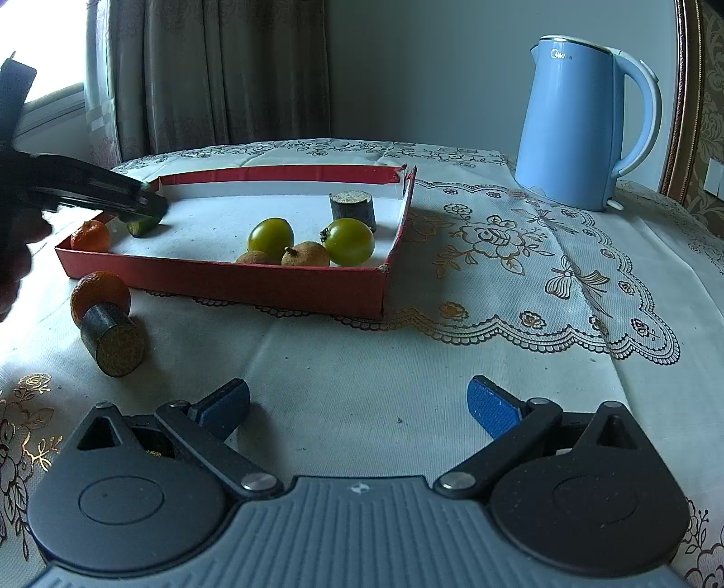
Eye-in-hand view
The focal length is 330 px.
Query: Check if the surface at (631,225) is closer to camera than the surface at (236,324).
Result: no
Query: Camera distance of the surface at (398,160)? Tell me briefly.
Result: 18.4 inches or so.
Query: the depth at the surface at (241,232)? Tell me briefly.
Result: Close to 11.2 inches.
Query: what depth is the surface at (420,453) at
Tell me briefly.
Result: Somewhere near 5.1 inches.
